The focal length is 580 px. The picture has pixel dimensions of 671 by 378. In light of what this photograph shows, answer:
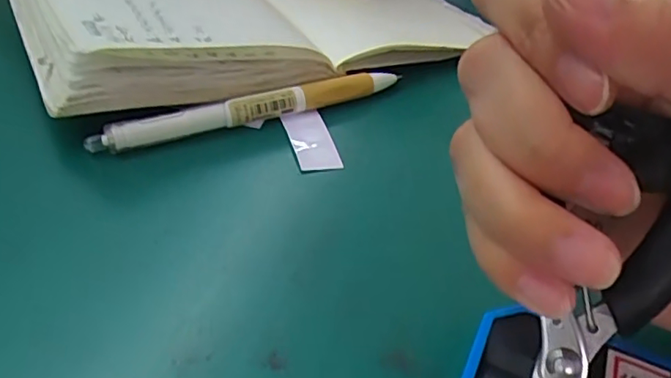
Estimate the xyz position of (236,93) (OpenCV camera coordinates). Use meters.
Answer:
(-0.043, -0.042, 0.254)

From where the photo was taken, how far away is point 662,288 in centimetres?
13.2

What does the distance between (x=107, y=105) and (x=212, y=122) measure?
4.1cm

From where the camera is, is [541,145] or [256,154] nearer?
[541,145]

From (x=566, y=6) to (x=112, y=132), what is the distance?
0.174 metres

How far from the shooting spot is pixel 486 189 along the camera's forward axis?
0.423ft

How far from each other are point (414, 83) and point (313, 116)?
65mm

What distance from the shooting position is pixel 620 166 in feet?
0.400

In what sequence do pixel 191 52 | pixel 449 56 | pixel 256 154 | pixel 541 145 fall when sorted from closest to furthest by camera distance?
pixel 541 145 < pixel 191 52 < pixel 256 154 < pixel 449 56

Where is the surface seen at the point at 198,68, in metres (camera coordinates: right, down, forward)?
(-0.056, -0.050, 0.239)

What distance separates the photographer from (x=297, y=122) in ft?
0.850

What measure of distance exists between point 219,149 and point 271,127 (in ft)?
0.082

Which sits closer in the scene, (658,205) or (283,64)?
(658,205)

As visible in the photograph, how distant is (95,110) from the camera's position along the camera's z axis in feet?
0.745

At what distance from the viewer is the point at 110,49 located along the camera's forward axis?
8.51 inches

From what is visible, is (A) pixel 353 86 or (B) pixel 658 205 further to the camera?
(A) pixel 353 86

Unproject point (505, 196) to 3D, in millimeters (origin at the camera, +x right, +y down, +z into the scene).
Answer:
(37, 2, 126)

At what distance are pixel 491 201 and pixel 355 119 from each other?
6.20 inches

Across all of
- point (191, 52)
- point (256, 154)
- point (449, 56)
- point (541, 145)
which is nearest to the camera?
point (541, 145)

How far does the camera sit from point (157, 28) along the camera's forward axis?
0.799 feet

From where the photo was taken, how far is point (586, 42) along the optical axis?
0.368ft

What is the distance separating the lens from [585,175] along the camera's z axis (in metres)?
0.121
